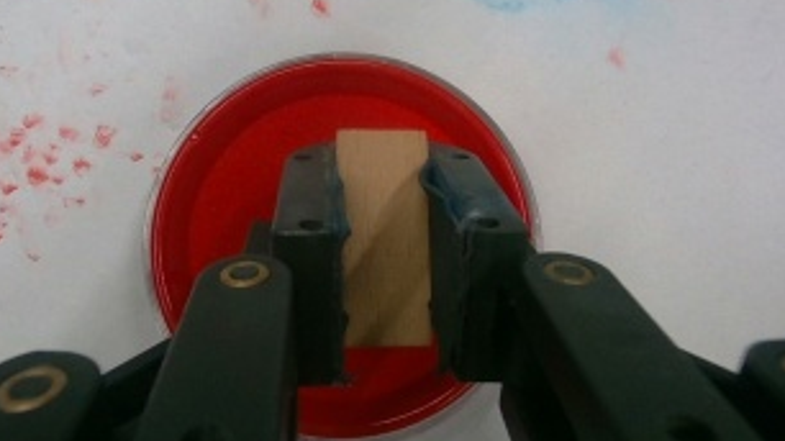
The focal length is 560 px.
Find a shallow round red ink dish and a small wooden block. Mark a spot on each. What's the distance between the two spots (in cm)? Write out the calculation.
Shallow round red ink dish: at (319, 93), depth ~ 11.7 cm
Small wooden block: at (380, 155), depth ~ 10.0 cm
Offset in the image plane ~ 1.9 cm
Depth offset = 11.7 - 10.0 = 1.7 cm
Total distance = sqrt(offset in the image plane**2 + depth offset**2) = sqrt(1.9**2 + 1.7**2) = 2.5 cm
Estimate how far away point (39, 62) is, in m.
0.13
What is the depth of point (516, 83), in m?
0.13
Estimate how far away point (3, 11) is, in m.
0.13
